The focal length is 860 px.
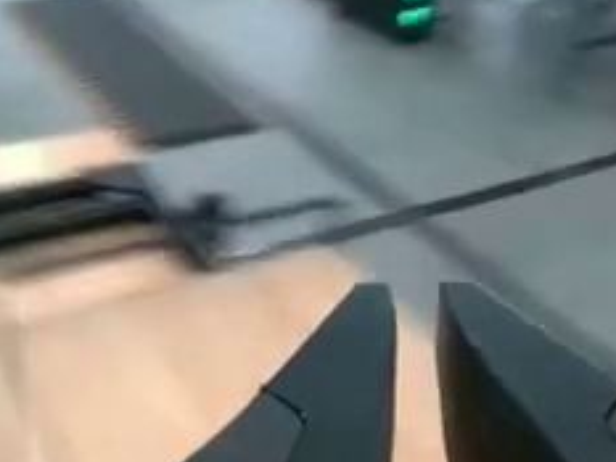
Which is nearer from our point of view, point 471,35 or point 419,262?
point 419,262

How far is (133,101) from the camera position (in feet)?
9.239

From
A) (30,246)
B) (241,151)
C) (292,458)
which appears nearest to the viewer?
(292,458)

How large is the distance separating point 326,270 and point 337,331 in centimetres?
41.4

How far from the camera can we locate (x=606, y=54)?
3785 millimetres

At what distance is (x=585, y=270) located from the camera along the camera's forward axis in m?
2.324

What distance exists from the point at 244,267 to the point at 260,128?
7.569 ft

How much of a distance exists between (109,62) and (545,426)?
3.137 meters

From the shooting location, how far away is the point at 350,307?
0.098m

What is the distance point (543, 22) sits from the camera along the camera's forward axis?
12.094 ft

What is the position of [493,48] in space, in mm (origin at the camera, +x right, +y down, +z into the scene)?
(810, -798, 3664)

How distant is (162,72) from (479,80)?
124.2 centimetres

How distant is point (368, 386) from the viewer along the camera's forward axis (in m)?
0.079

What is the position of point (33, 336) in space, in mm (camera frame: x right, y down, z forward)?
(-137, 52, 432)

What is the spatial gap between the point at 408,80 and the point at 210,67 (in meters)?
0.760

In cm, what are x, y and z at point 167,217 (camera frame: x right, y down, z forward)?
(-12.7, -1.3, 78.6)

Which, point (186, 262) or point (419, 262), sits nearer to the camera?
point (186, 262)

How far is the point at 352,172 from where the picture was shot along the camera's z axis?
2.608m

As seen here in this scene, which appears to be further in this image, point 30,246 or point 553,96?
point 553,96

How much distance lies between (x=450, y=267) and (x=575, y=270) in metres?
0.356

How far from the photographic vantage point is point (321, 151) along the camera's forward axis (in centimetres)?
269.3

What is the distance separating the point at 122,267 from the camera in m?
0.737

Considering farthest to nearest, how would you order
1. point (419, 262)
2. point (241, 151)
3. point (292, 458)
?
point (241, 151) → point (419, 262) → point (292, 458)
